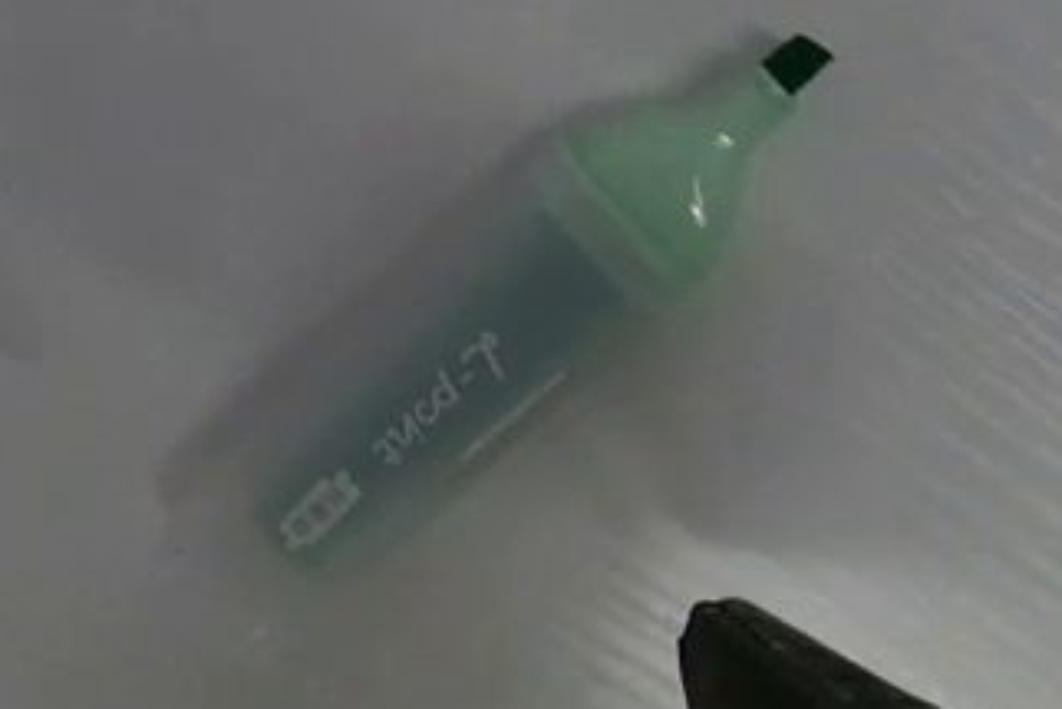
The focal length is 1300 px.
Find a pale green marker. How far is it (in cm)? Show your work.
Location: (634, 199)
Edges: (285, 552), (800, 37)
Size in the image = √((800 − 285)² + (552 − 37)²) = 728 px
True size ≈ 9.1 cm
Depth = focal length × true size ÷ size in the image = 1300 × 9.1 ÷ 728 = 16.2 cm
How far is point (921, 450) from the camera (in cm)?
15.3
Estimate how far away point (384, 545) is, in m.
0.177
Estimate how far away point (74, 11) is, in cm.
16.2
